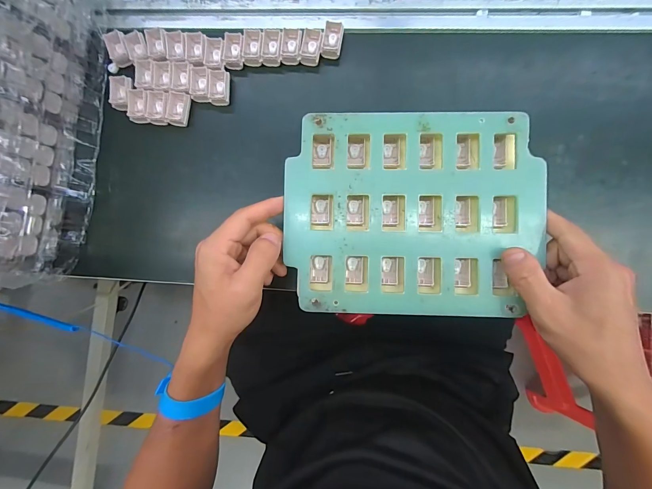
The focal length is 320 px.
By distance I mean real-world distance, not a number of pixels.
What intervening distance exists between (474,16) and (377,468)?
18.51 inches

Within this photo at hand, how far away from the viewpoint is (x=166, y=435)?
0.287 meters

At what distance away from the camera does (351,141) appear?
12.01 inches

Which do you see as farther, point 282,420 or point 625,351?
point 282,420

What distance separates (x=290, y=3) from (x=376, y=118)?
0.670ft

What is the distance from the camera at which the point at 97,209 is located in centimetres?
36.5

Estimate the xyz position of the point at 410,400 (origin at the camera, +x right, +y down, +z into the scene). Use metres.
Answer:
(0.096, 0.177, 0.357)

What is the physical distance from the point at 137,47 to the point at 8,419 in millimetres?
1479

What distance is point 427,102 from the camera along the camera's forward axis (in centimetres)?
35.3

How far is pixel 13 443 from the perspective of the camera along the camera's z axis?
111.0cm

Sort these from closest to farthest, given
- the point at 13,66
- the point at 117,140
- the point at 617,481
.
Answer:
the point at 617,481 < the point at 13,66 < the point at 117,140

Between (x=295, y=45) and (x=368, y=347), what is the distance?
386 millimetres

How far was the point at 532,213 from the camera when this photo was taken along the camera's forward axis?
273 mm

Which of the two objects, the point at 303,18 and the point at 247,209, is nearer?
the point at 247,209

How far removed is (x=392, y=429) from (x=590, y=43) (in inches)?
17.98

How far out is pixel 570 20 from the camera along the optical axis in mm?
341

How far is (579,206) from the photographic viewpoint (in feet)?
1.078

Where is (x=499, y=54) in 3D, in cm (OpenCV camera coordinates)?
(19.1, -20.9, 34.6)

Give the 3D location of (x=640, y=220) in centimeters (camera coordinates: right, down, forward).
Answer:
(32.5, -2.5, 32.6)

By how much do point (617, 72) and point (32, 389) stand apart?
6.195ft

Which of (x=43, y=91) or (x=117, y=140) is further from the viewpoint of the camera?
(x=117, y=140)

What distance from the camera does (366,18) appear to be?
0.356 m

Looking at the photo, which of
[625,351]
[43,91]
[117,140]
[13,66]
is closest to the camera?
[625,351]
